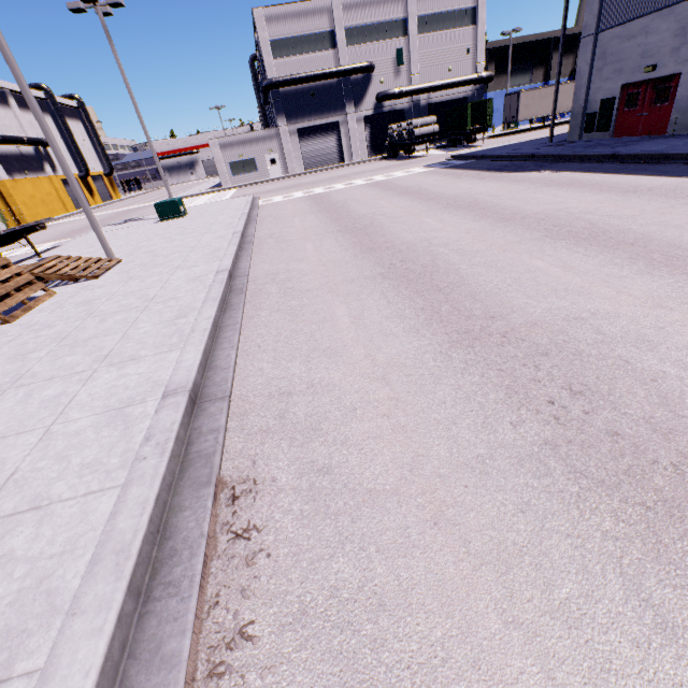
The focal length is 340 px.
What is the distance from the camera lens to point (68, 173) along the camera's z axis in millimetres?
10797

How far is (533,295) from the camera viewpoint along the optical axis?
5.29 meters

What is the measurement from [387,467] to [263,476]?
113 cm

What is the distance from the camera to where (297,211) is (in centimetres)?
1667

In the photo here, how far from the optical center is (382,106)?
40.0 m

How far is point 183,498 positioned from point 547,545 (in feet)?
9.32

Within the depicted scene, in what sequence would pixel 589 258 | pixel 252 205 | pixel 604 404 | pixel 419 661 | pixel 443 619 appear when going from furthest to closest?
pixel 252 205, pixel 589 258, pixel 604 404, pixel 443 619, pixel 419 661

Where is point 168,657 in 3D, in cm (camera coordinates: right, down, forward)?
(-104, 185, 203)

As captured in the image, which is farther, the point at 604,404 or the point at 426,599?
the point at 604,404

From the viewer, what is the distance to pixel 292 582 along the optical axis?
2.34 metres

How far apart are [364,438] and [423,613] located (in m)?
1.49

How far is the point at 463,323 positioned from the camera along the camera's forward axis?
4.92 meters

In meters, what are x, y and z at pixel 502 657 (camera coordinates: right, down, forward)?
(0.85, 1.68, 1.84)

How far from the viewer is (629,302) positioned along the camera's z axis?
4.66 meters

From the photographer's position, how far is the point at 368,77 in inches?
1522

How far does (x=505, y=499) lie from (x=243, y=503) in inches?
83.2

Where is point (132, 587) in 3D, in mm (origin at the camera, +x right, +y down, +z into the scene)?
(-1403, 1617, 2285)

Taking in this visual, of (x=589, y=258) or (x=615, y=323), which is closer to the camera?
(x=615, y=323)

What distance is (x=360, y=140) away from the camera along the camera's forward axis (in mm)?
41406

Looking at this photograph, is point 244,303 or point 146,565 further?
point 244,303

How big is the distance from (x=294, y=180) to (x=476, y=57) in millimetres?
26406

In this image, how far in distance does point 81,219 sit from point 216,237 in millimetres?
35220

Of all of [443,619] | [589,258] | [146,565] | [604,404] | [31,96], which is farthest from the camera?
[31,96]
